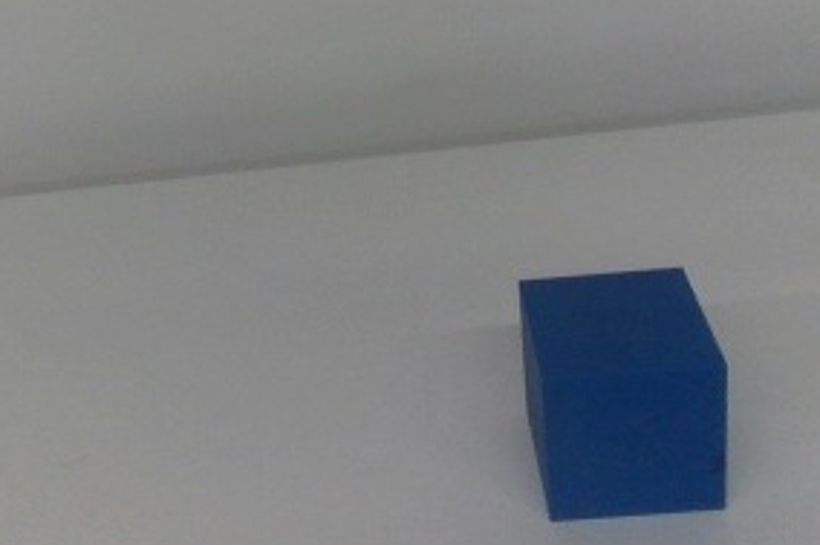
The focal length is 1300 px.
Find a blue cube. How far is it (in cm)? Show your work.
Position in the image: (625, 393)
Edges: (618, 271), (636, 513)
Span in the image = sqrt((636 - 618)^2 + (513 - 271)^2) = 243 px
True span ≈ 6.9 cm
Depth = focal length * true span / span in the image = 1300 * 6.9 / 243 = 36.9 cm
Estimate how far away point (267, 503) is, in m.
0.397
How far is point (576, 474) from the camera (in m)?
0.364
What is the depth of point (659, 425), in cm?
35.6
